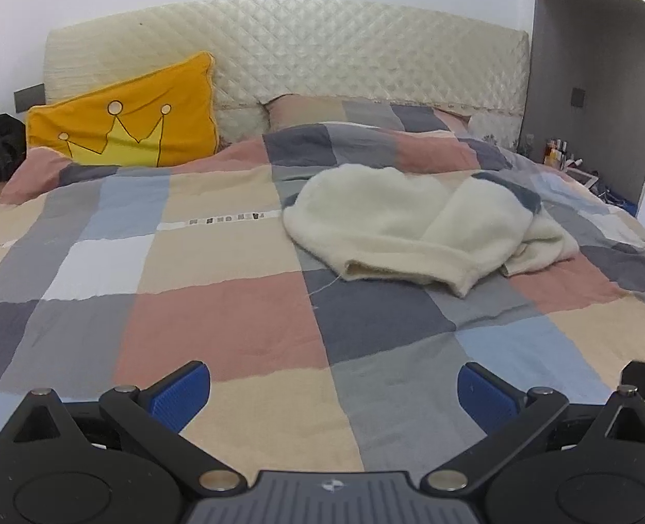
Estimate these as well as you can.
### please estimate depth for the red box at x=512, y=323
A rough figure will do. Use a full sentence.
I don't see a red box.

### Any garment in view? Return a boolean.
True

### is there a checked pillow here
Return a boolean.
True

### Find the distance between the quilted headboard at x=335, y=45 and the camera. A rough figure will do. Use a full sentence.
The quilted headboard at x=335, y=45 sits 1256 millimeters from the camera.

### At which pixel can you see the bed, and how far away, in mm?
x=232, y=313, 459 millimeters

